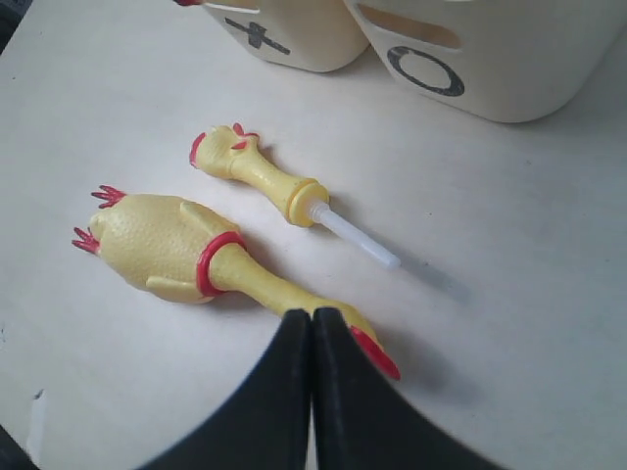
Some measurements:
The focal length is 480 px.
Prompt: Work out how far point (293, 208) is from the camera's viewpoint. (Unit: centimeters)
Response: Estimated at 37.6 cm.

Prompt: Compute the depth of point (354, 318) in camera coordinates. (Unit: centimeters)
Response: Roughly 30.5 cm from the viewpoint.

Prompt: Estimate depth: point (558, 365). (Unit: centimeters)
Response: Looks like 29.0 cm.

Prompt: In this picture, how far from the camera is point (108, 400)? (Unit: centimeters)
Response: The depth is 43.3 cm.

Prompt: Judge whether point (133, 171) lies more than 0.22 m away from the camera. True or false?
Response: true

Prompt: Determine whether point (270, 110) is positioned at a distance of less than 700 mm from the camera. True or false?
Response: true

